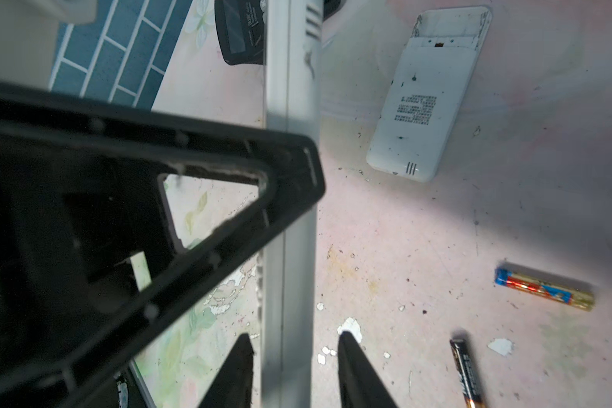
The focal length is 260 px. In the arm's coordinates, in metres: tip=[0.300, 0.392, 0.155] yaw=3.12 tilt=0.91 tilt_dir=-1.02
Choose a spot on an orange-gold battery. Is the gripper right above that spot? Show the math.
Orange-gold battery: at (468, 377)
Spot straight below the gripper: (391, 305)
Offset right in the image ≈ 0.046 m
Offset up in the image ≈ -0.037 m
Image right, in the arm's axes = (cos(yaw), sin(yaw)) = (cos(3.12), sin(3.12)) = (-1.000, 0.022)
Image up, in the arm's axes = (-sin(yaw), cos(yaw)) = (-0.022, -1.000)
Move = offset right × image right + offset up × image up = 0.046 × (-1.000, 0.022) + (-0.037) × (-0.022, -1.000) = (-0.045, 0.038) m
Target = tip + move = (0.300, 0.392) + (-0.045, 0.038) = (0.255, 0.430) m
Distance to move = √((-0.045)² + 0.038²) = 0.059 m
Lined up (within 0.02 m)? 0.059 ≥ 0.02, so no
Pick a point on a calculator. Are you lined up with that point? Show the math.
Calculator: at (240, 4)
Spot straight below the gripper: (391, 305)
Offset right in the image ≈ -0.143 m
Offset up in the image ≈ 0.338 m
Image right, in the arm's axes = (cos(yaw), sin(yaw)) = (cos(3.12), sin(3.12)) = (-1.000, 0.022)
Image up, in the arm's axes = (-sin(yaw), cos(yaw)) = (-0.022, -1.000)
Move = offset right × image right + offset up × image up = -0.143 × (-1.000, 0.022) + 0.338 × (-0.022, -1.000) = (0.136, -0.341) m
Target = tip + move = (0.300, 0.392) + (0.136, -0.341) = (0.436, 0.051) m
Distance to move = √(0.136² + (-0.341)²) = 0.367 m
Lined up (within 0.02 m)? 0.367 ≥ 0.02, so no
